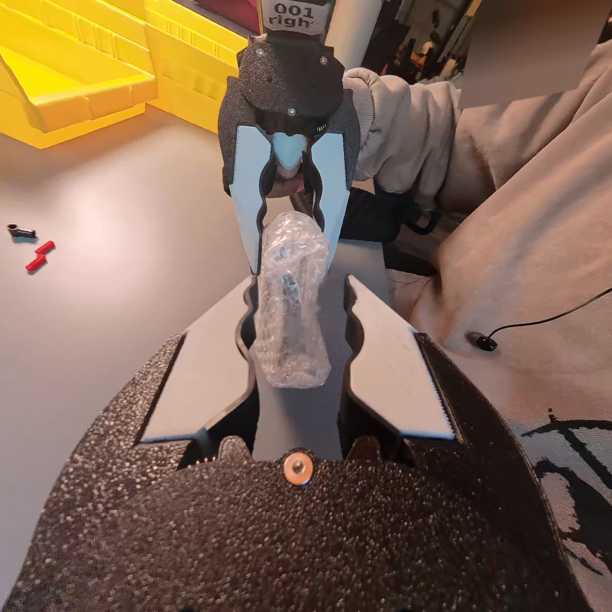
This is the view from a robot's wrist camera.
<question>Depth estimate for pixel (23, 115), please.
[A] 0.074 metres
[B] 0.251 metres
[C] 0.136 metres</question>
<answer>[B] 0.251 metres</answer>
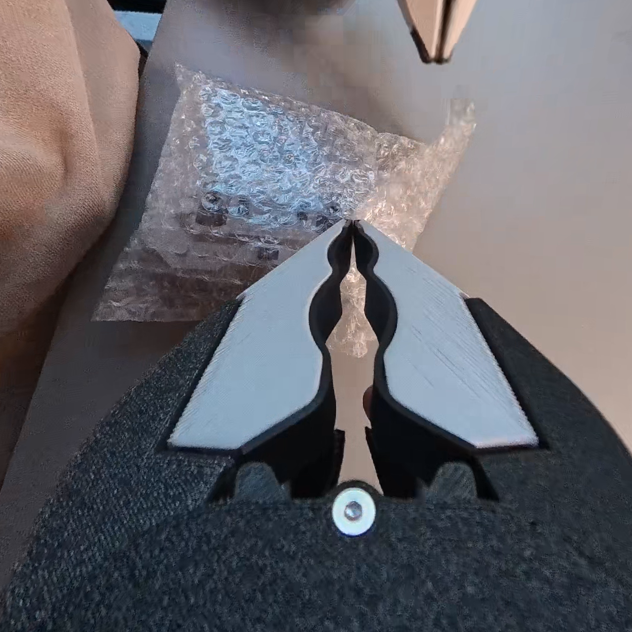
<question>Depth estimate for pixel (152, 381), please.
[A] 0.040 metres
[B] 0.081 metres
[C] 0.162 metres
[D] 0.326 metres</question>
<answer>[B] 0.081 metres</answer>
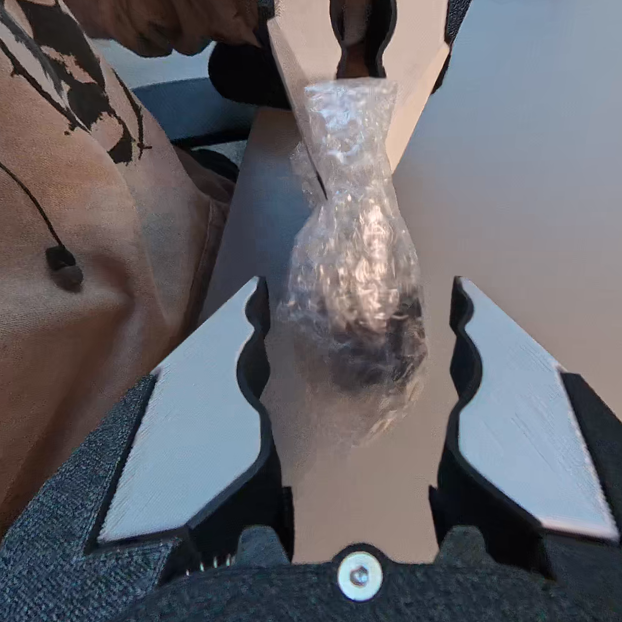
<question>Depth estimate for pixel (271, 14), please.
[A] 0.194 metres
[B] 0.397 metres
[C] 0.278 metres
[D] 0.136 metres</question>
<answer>[D] 0.136 metres</answer>
